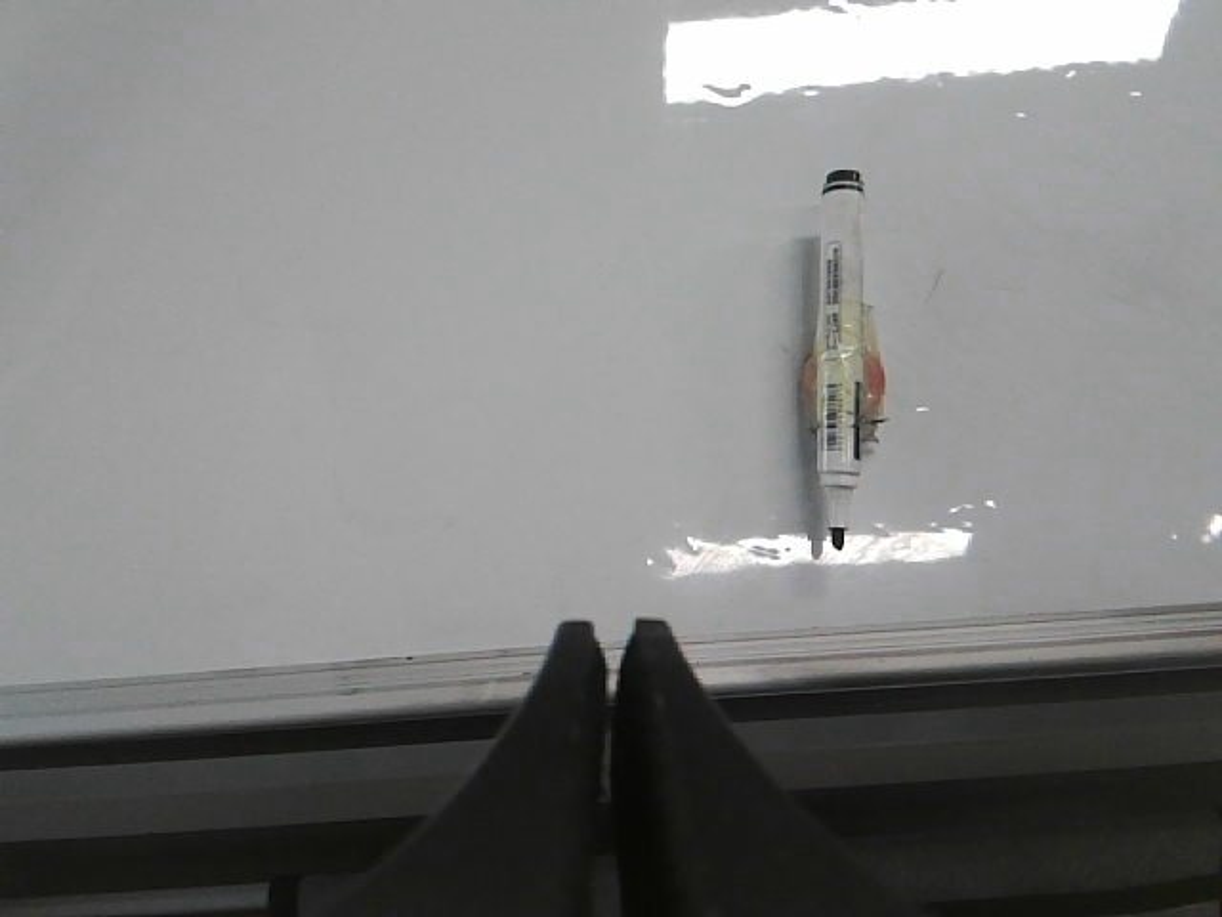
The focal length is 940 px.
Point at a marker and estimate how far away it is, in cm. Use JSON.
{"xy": [842, 310], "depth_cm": 33.1}
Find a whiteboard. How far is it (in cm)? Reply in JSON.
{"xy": [405, 323], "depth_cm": 35.7}
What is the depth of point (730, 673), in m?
0.326
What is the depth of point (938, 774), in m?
0.366
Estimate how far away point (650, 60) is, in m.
0.384
